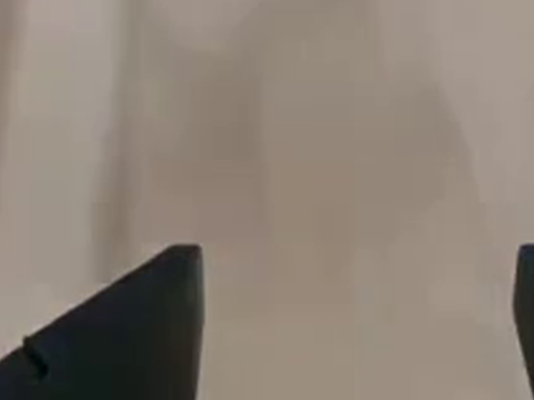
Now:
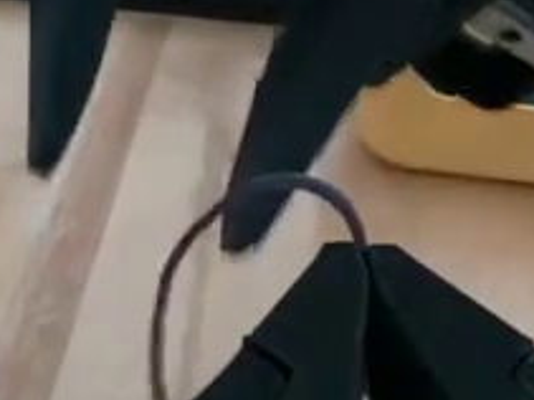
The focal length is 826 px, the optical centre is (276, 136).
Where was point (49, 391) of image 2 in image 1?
[7, 75]
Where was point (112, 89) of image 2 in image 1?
out of view
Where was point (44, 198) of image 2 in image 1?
out of view
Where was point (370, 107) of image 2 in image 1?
out of view
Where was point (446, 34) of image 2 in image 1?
moved
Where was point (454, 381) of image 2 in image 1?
on the gripper
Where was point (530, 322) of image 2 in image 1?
out of view
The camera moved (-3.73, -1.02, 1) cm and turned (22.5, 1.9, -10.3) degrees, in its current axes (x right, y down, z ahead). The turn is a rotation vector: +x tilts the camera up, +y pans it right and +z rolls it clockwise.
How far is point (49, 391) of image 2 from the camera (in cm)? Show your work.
Match in image 1: (7, 75)
Lens distortion: small
Without the rotation = (7, 75) rotated by (-22.5, -1.9, 10.3) degrees = (-49, 354)
Parallax in x = -49 - 49 = -98 px
Pixels from centre = -49 - 276 = -325 px
Depth = (focal length * move right - pixels from centre * move ahead) / parallax = (826 * (-3.73) - (-325) * 1) / (-98) = (-3080.98 - (-325)) / (-98) = -2755.98 / (-98) = 28.1 cm
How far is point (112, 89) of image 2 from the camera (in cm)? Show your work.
Match in image 1: out of view, so can't triangulate
Depth by eye: about 45.0 cm
